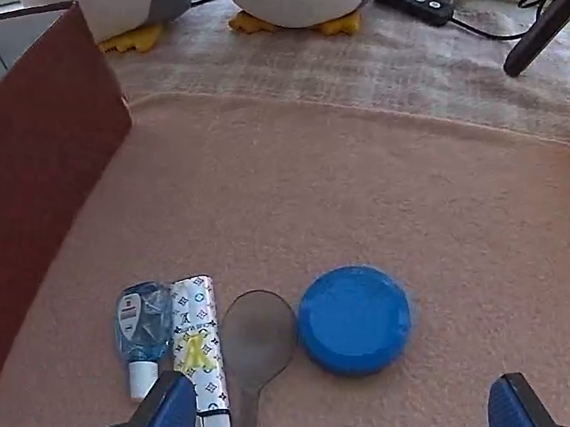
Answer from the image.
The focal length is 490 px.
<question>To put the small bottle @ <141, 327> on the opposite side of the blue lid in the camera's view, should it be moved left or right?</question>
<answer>right</answer>
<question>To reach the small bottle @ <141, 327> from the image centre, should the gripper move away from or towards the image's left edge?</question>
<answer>towards</answer>
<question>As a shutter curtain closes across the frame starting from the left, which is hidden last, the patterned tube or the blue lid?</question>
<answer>the blue lid</answer>
